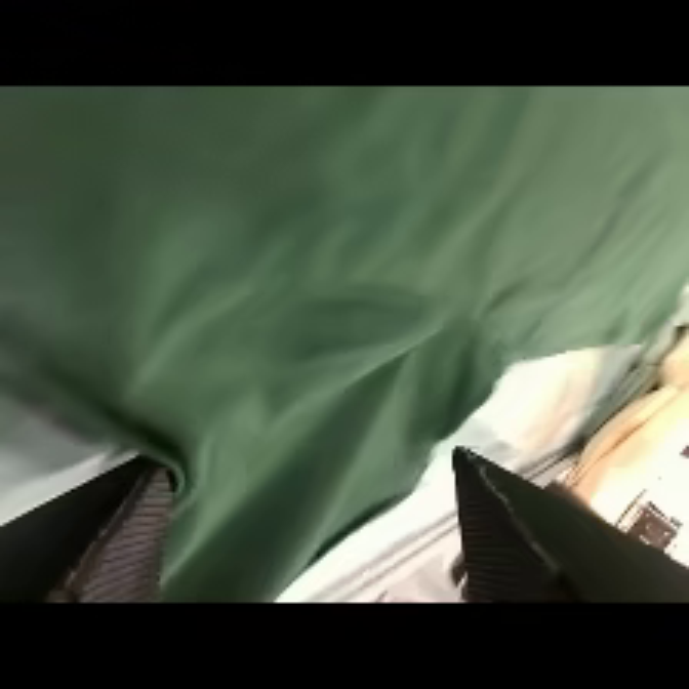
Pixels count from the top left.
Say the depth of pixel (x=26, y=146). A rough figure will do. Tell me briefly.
Around 10 cm.
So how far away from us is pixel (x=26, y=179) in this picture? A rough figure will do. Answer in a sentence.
Its depth is about 10 cm.
